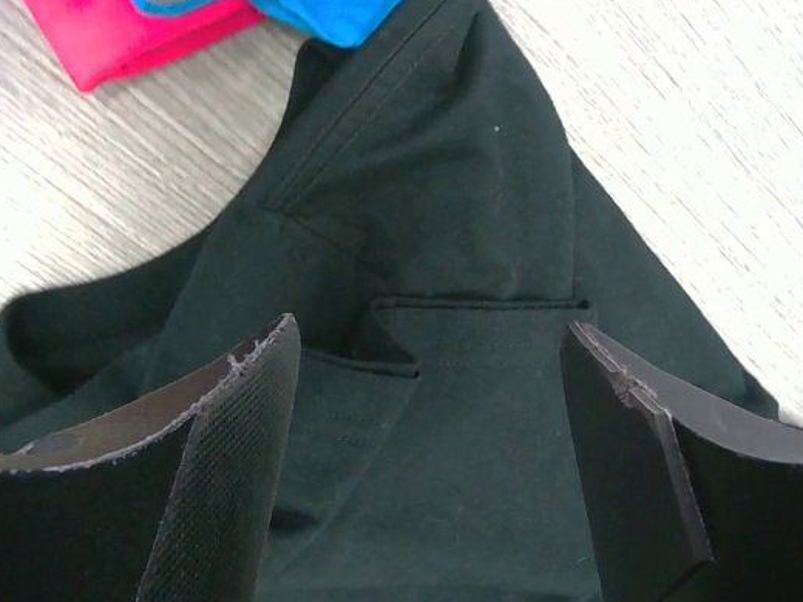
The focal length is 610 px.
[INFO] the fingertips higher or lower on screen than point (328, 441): higher
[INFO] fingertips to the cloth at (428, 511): 4 inches
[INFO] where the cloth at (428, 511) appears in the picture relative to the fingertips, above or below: below
